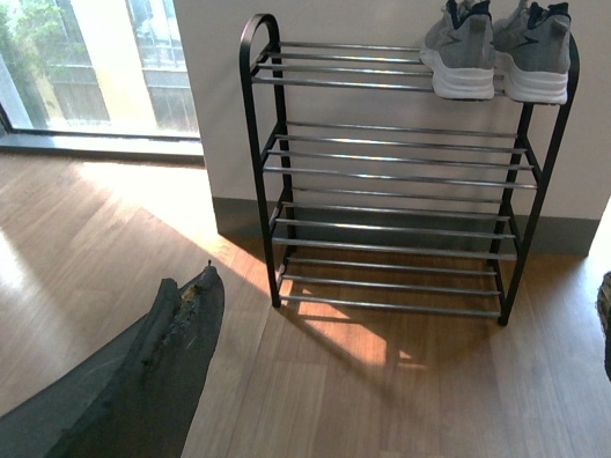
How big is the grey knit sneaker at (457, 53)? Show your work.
Physical size ≈ 12.3 cm
Edge pixels: (457, 2), (457, 98)
Size in pixels = 98 - 2 = 96 px
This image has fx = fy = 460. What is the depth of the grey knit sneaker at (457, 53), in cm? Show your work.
Distance from the camera = focal length · physical size / size in pixels = 460 · 12.3 / 96 = 58.9 cm
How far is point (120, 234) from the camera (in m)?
1.10
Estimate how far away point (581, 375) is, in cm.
77.7
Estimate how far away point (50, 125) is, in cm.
145.7
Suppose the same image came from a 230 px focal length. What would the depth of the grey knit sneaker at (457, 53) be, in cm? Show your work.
Distance from the camera = focal length · physical size / size in pixels = 230 · 12.3 / 96 = 29.5 cm
